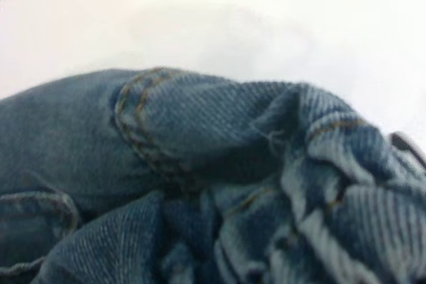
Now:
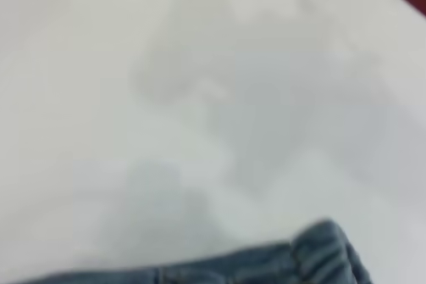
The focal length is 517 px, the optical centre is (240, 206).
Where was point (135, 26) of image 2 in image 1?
out of view
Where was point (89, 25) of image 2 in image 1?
out of view
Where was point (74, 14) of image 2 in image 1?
out of view
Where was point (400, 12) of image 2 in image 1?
out of view
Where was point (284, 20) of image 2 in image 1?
out of view
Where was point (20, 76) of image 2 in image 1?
out of view
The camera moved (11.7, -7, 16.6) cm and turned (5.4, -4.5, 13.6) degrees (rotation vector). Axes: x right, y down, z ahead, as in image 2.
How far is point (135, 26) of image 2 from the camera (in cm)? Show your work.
In image 1: out of view, so can't triangulate
Depth by eye ≈ 29.5 cm
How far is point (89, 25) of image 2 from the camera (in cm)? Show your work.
In image 1: out of view, so can't triangulate
Depth by eye ≈ 28.4 cm
